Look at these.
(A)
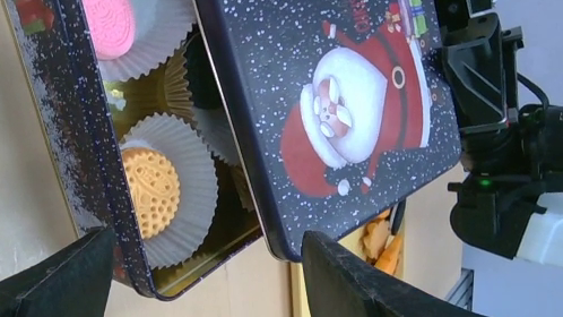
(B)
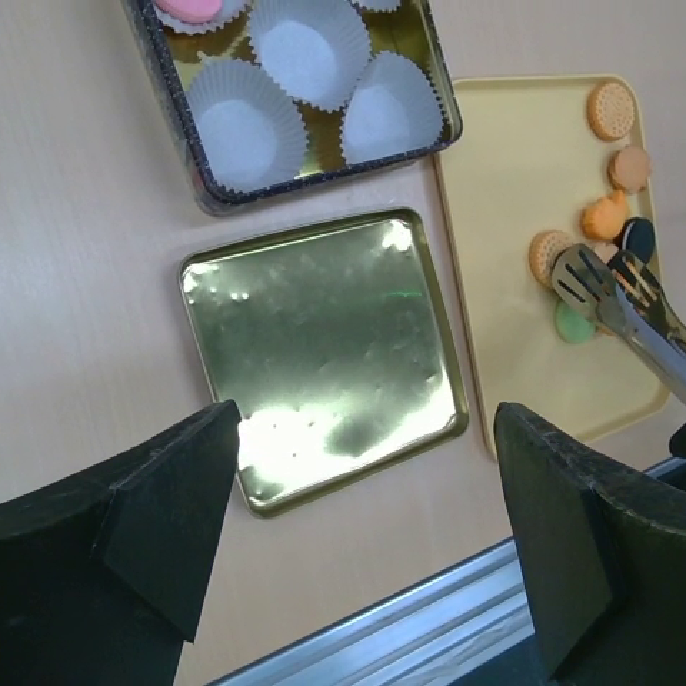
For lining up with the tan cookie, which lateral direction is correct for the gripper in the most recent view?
right
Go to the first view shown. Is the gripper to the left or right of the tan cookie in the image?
right
